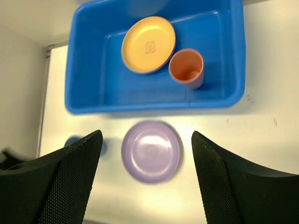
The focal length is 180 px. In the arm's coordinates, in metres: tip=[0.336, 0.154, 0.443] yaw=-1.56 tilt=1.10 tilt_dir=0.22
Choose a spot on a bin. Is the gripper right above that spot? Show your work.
Bin: at (154, 106)
Going straight down, the gripper lands at: (207, 142)
Error right in the image ≈ -0.106 m
Error up in the image ≈ 0.085 m
Image right, in the arm's axes = (cos(yaw), sin(yaw)) = (cos(-1.56), sin(-1.56)) = (0.011, -1.000)
Image up, in the arm's axes = (-sin(yaw), cos(yaw)) = (1.000, 0.011)
Move = error right × image right + error up × image up = -0.106 × (0.011, -1.000) + 0.085 × (1.000, 0.011) = (0.084, 0.107) m
New position = tip + move = (0.336, 0.154) + (0.084, 0.107) = (0.420, 0.261) m
Length of the move = √(0.084² + 0.107²) = 0.136 m
Lined up (within 0.02 m)? 0.136 ≥ 0.02, so no
